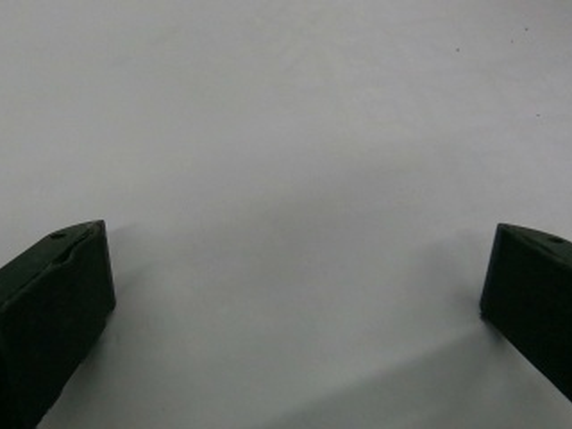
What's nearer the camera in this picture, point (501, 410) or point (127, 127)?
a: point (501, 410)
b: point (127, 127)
a: point (501, 410)
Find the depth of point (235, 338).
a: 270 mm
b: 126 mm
b: 126 mm
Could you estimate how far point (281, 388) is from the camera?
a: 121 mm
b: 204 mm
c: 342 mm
a: 121 mm
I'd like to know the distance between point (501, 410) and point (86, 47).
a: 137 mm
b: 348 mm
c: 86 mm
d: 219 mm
d: 219 mm
